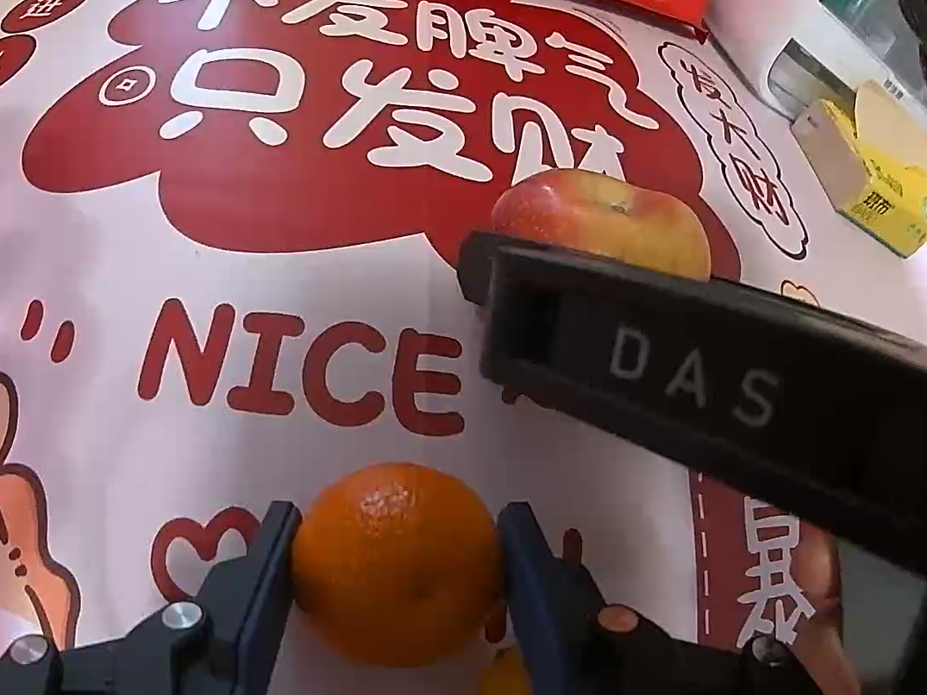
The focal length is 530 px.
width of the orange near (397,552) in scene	4.1 cm
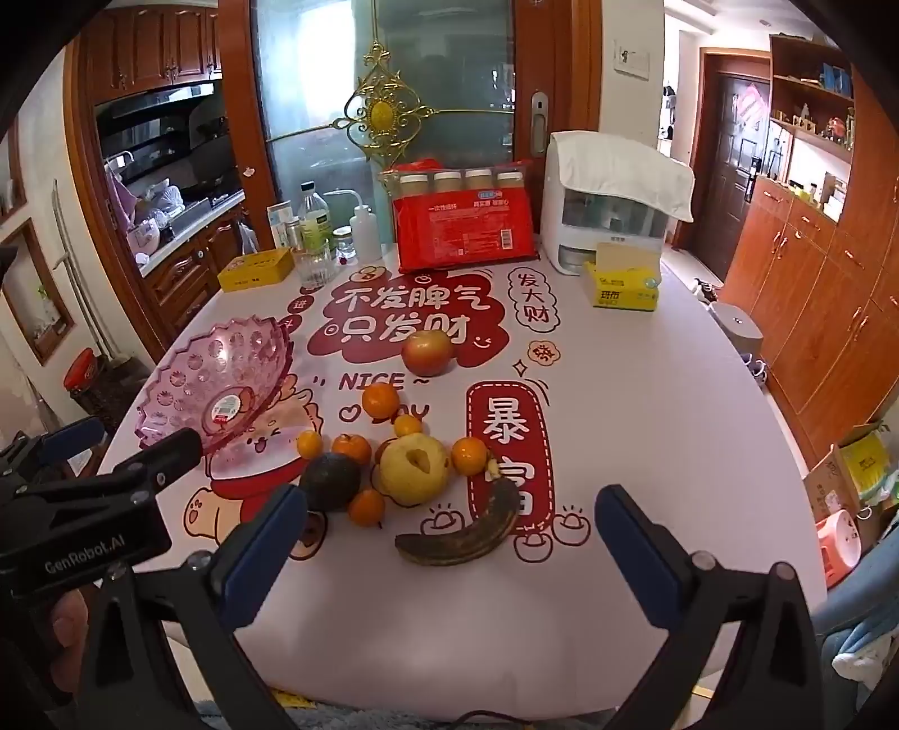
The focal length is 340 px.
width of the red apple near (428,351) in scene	6.8 cm
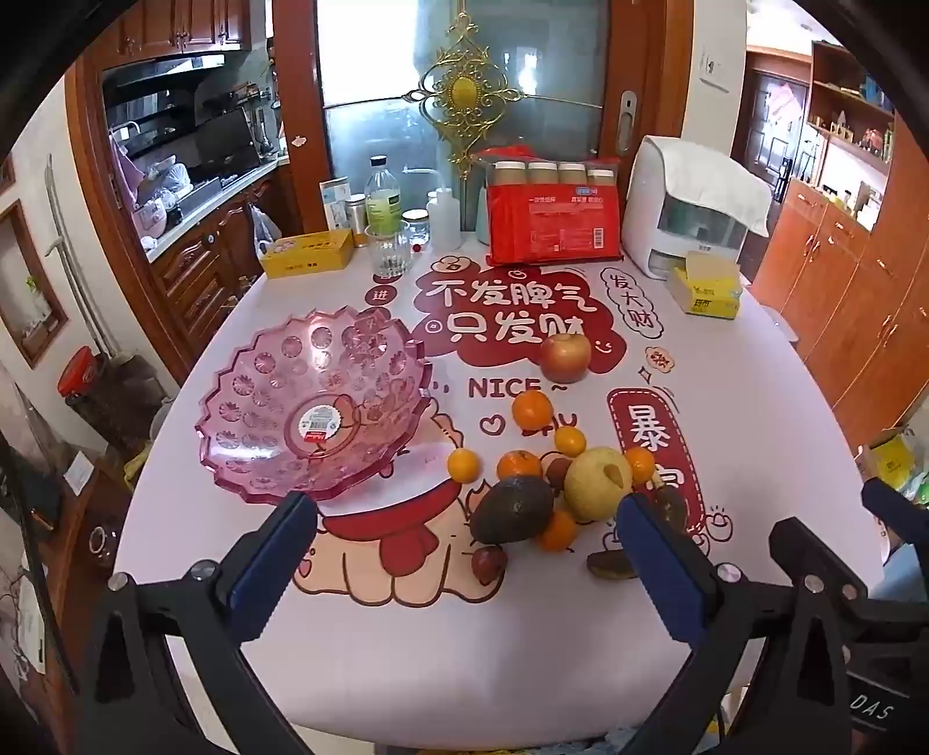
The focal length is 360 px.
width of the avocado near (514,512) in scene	7.2 cm
